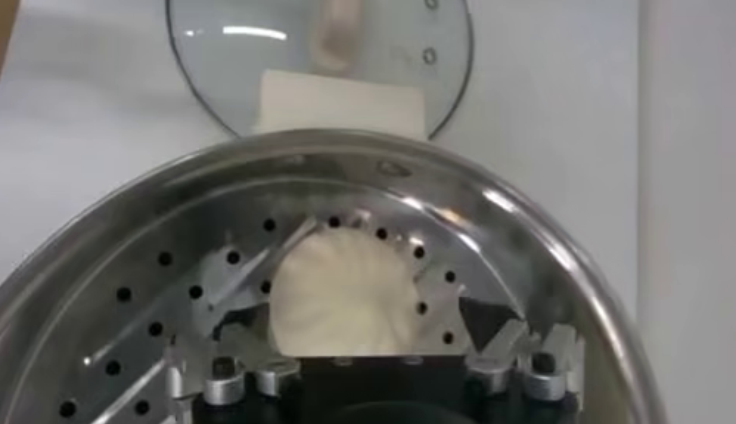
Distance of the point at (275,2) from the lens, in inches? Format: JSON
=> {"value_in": 16.8}
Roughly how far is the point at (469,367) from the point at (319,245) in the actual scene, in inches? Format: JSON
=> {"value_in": 4.6}
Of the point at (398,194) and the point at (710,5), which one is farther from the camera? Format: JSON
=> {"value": "point at (710,5)"}
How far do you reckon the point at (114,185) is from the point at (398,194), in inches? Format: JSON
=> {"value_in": 10.0}
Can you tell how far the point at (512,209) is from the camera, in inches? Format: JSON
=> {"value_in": 8.7}
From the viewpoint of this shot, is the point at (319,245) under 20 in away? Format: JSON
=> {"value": true}
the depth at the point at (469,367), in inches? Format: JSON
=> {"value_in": 6.2}
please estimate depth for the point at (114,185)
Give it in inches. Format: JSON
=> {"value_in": 14.9}
